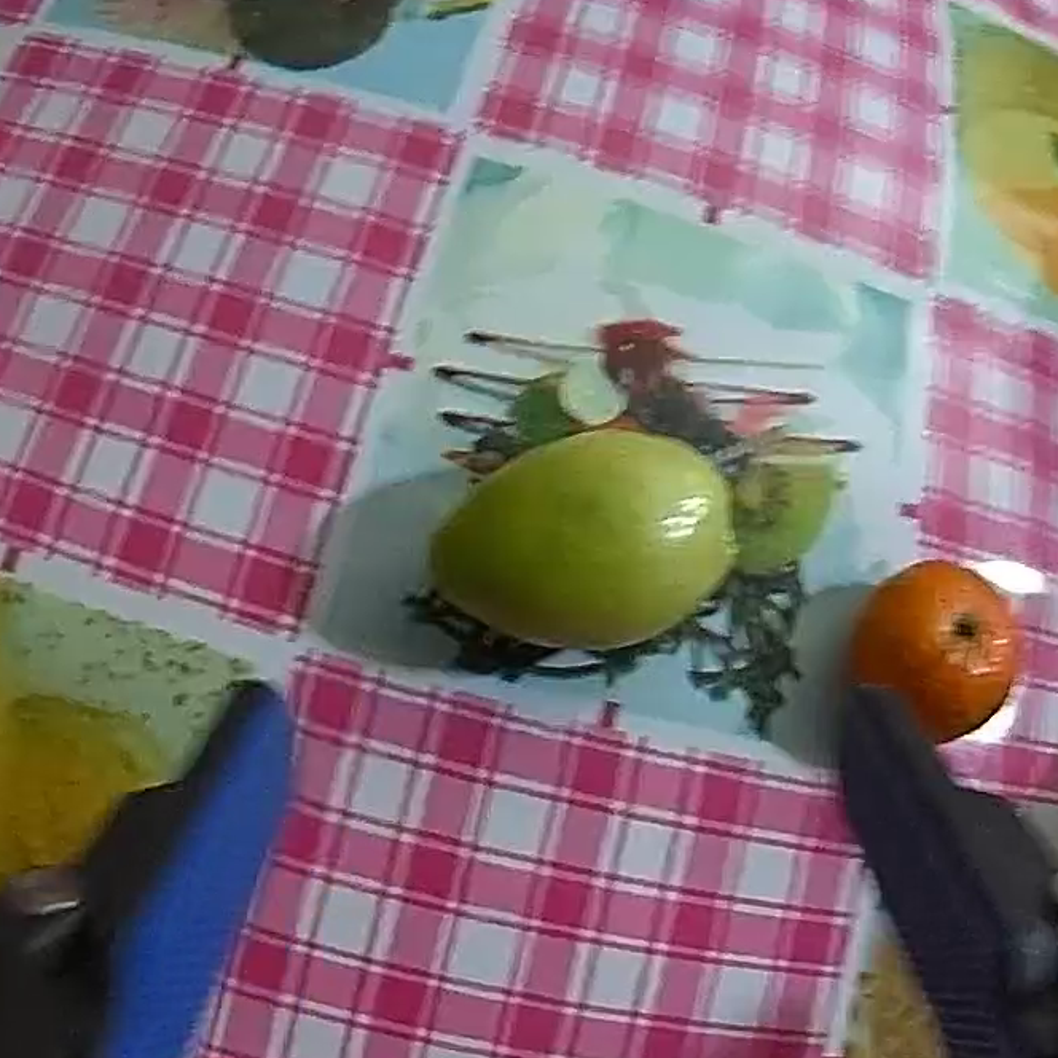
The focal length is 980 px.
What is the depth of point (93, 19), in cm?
22.0
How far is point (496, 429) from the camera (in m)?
0.205
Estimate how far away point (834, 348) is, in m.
0.227
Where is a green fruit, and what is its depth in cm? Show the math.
Location: (598, 539)
Opposite edges: (432, 539), (733, 539)
Size in pixels = 733 - 432 = 301 px
Physical size ≈ 5.4 cm
Distance from the camera = focal length · physical size / size in pixels = 980 · 5.4 / 301 = 17.6 cm
